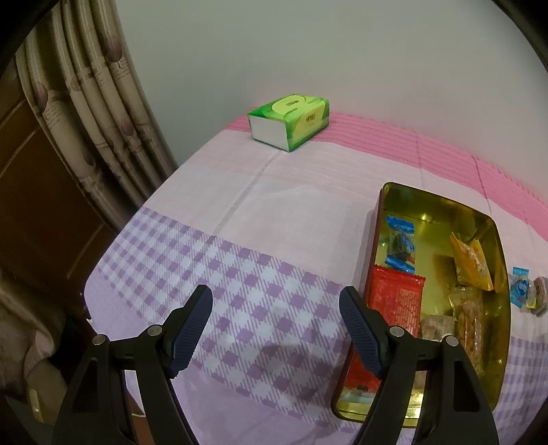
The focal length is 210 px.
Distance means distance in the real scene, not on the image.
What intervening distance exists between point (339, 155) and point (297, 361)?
0.989 feet

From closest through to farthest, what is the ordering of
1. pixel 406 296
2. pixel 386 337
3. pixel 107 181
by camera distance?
pixel 386 337 < pixel 406 296 < pixel 107 181

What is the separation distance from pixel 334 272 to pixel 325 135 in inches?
10.88

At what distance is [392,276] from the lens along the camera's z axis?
6.39 inches

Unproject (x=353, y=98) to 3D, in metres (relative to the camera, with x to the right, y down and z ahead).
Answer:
(0.175, -0.293, 0.373)

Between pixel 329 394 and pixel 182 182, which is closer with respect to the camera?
pixel 329 394

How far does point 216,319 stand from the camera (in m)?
0.187

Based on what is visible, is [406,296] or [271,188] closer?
[406,296]

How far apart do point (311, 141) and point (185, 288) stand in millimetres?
316

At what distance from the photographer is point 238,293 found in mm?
201

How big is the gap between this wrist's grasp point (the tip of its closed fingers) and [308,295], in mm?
75

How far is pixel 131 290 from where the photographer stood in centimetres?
21.7

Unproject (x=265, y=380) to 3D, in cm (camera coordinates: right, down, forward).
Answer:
(-0.8, 12.9, 14.9)

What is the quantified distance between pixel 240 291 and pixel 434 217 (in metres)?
0.250

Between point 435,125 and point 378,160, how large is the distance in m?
0.205

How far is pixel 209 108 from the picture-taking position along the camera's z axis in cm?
57.0

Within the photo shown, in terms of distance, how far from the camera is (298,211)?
25.8 centimetres

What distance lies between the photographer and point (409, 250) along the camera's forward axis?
18.4 cm

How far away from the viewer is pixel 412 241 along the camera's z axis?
195 mm

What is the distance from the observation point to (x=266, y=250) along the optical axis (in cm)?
22.9

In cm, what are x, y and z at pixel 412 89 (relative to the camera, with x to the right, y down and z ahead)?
(28.0, -28.9, 28.4)

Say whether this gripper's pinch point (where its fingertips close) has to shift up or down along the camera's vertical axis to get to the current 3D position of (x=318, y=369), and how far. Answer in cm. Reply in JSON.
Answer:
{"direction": "down", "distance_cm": 8.5}

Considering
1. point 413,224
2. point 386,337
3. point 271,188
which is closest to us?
point 386,337

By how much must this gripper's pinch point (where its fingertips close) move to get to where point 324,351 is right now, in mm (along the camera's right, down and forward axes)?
(45, 71, 30)

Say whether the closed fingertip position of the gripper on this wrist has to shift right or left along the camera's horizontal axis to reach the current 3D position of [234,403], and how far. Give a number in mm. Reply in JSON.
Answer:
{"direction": "left", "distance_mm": 35}
